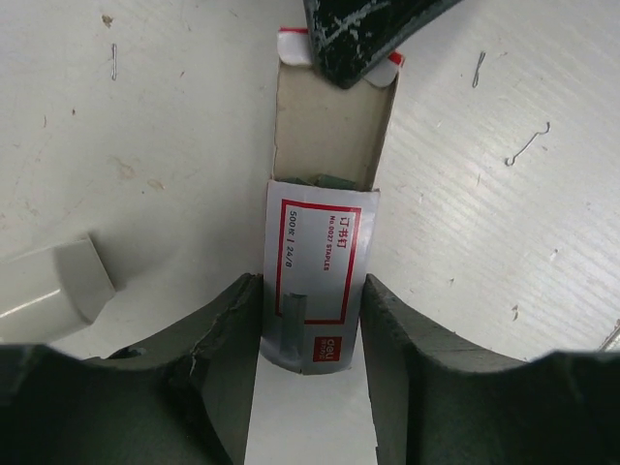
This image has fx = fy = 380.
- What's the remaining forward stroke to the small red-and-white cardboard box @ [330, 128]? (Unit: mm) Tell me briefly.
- I'd say 23 millimetres.
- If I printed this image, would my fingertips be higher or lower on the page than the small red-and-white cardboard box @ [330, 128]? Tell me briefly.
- In the image, the fingertips appear lower than the small red-and-white cardboard box @ [330, 128].
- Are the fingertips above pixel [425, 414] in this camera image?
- Yes.
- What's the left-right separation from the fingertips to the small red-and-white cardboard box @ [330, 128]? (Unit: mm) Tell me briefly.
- 6 millimetres right, approximately.
